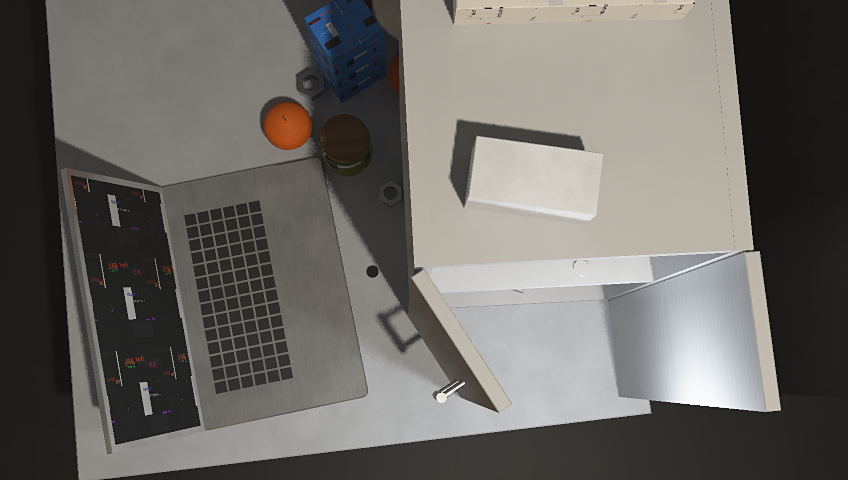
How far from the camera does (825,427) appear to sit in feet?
6.778

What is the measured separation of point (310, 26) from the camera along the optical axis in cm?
129.4

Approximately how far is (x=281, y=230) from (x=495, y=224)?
2.089 feet

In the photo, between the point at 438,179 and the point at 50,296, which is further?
the point at 50,296

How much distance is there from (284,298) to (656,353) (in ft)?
1.767

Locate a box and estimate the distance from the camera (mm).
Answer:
[347,46], 1291 mm

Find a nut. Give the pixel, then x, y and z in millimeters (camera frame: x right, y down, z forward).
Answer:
(307, 77), at (-174, -242, 1476)

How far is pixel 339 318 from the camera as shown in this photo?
1.430 meters

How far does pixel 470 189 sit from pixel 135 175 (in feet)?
2.625

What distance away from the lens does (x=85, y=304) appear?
122.0 centimetres

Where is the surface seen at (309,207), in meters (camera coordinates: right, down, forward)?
(-0.168, -0.048, 1.451)

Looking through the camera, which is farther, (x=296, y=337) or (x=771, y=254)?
(x=771, y=254)

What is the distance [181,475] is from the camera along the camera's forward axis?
202.6 cm

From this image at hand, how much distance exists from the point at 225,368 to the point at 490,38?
72.5cm

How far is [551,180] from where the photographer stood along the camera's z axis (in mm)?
817

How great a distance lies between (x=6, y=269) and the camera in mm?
2075

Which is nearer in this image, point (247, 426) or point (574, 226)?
point (574, 226)

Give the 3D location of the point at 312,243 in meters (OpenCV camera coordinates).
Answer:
(-0.162, 0.005, 1.444)

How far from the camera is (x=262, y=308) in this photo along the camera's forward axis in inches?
56.24
